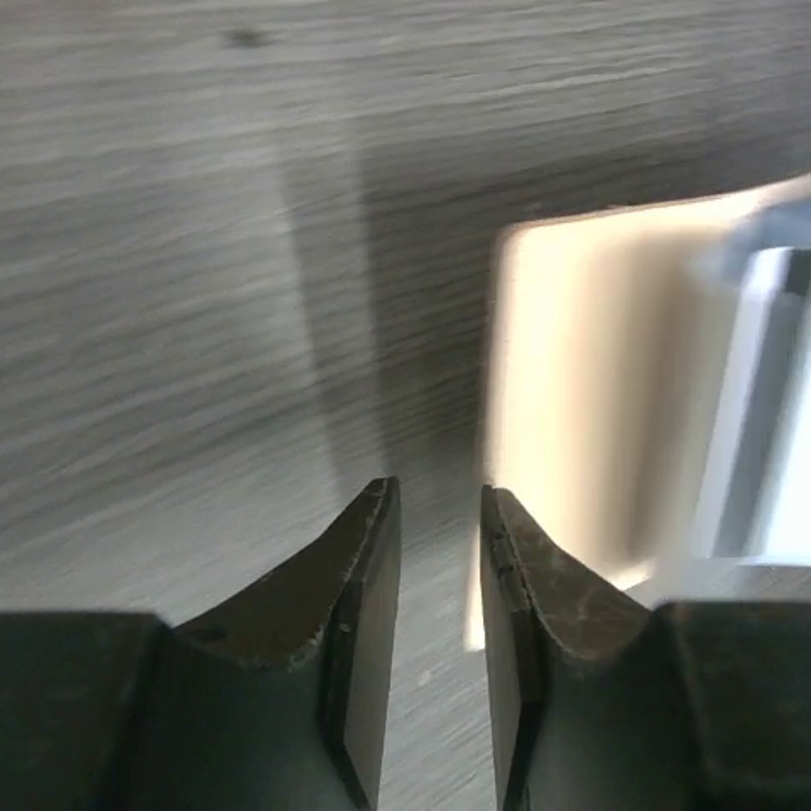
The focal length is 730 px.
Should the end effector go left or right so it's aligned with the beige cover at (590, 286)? right
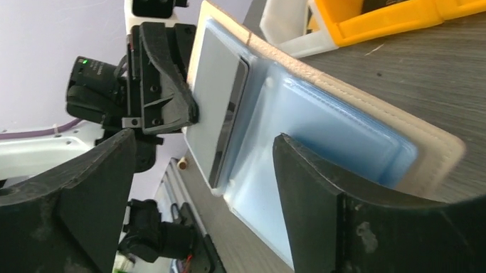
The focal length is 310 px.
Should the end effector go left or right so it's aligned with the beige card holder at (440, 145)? right
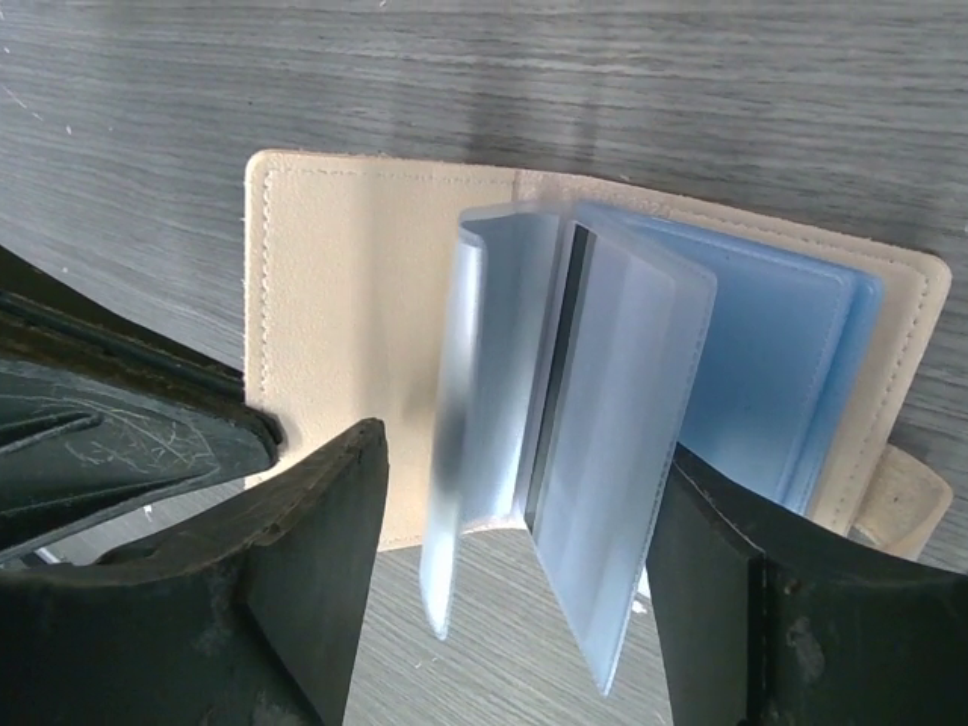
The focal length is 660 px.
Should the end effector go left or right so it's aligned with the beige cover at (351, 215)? left
